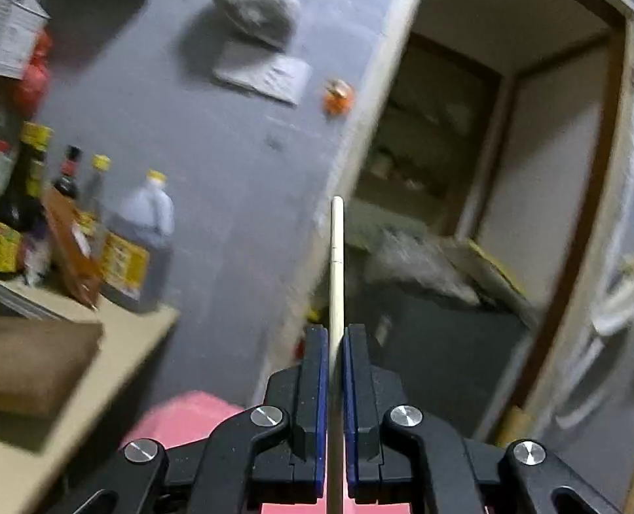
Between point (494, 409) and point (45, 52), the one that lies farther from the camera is point (494, 409).
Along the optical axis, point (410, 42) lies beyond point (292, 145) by 1215 millimeters.
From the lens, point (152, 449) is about 68 millimeters away.
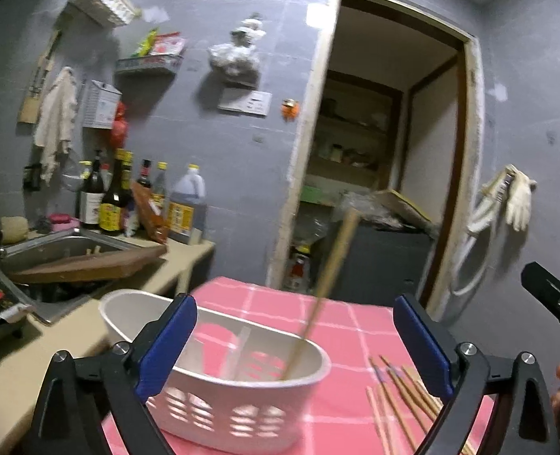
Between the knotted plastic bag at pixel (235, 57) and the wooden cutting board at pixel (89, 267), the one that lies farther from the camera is the knotted plastic bag.
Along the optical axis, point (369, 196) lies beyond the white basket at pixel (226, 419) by 1258 millimeters.
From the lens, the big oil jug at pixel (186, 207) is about 739 millimeters away.
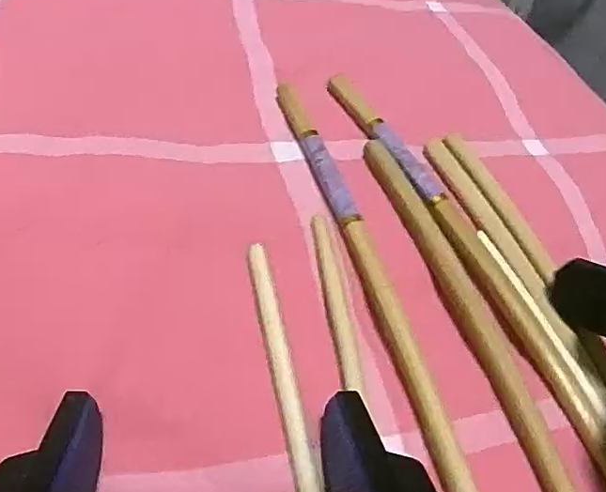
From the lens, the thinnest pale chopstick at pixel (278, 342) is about 138 millimeters away.
